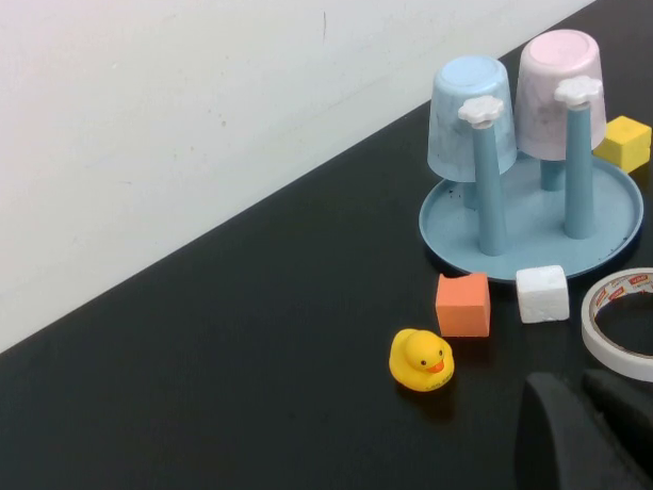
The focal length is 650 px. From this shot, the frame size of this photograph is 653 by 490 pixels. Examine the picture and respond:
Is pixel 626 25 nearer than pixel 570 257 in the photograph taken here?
No

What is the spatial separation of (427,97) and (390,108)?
0.209ft

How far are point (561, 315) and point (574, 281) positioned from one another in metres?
0.048

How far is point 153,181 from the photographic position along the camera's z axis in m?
0.688

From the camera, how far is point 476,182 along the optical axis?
0.561 metres

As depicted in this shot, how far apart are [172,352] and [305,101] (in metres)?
0.334

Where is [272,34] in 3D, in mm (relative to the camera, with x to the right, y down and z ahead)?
(-58, -225, 698)

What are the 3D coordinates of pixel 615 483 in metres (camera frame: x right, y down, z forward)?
(0.035, 0.029, 0.079)

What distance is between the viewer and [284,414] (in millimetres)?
516

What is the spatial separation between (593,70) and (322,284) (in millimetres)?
301

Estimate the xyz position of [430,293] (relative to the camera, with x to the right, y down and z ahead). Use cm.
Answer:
(9.5, 4.4, 58.9)

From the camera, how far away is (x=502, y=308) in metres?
0.555

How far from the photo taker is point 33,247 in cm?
64.1

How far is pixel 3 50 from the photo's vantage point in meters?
0.552

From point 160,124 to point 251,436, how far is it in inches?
13.17

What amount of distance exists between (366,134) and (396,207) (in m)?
0.171

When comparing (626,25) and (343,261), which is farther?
(626,25)

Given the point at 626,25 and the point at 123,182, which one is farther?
the point at 626,25

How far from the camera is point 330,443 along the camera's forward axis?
486 millimetres

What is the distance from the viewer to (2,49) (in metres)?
0.551

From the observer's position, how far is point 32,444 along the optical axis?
550 mm
